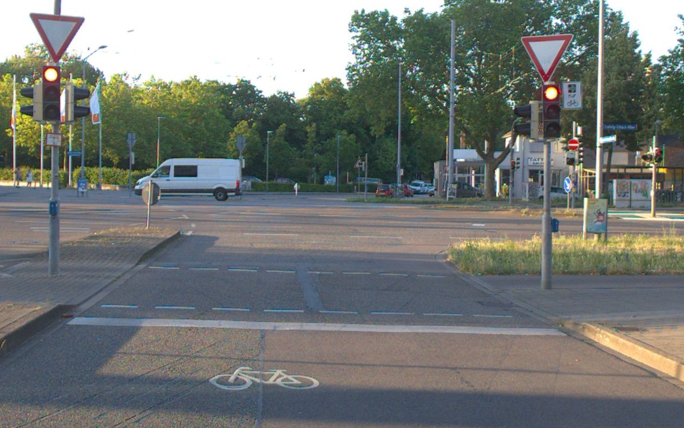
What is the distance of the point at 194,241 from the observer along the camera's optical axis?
870 inches

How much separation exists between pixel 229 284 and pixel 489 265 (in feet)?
18.4

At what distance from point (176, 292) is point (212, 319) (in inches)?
92.0

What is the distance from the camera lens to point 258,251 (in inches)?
763

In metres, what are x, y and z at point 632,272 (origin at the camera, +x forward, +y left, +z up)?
(16.77, -5.40, -1.04)

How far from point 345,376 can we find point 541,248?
13.6 m

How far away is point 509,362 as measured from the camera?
8188mm

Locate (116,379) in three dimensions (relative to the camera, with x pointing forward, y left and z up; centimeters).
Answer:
(706, 179, -125)

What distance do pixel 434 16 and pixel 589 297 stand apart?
212ft

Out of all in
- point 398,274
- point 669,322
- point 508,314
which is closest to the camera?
point 669,322

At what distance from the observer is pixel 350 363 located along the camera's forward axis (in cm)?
798

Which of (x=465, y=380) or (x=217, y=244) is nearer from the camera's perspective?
(x=465, y=380)

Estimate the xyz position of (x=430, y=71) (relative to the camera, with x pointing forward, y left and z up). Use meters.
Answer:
(63.89, -6.38, 9.81)

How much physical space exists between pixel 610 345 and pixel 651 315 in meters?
1.68

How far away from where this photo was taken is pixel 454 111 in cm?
6052

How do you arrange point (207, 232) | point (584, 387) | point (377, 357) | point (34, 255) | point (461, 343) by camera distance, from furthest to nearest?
point (207, 232), point (34, 255), point (461, 343), point (377, 357), point (584, 387)

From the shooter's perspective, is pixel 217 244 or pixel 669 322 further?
pixel 217 244

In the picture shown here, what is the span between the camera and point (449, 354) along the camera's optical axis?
8.53m

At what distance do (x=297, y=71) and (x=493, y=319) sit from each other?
28.2m

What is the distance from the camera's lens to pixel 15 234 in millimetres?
22834

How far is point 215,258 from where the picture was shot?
58.3 feet

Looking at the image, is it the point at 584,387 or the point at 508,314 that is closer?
the point at 584,387

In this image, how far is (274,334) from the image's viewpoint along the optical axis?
373 inches
